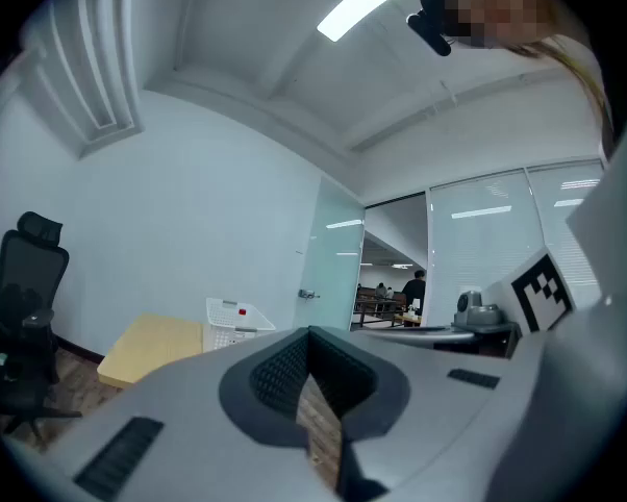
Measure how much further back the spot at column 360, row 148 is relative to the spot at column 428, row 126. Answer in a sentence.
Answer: The front-to-back separation from the spot at column 428, row 126 back to the spot at column 360, row 148 is 0.8 m.
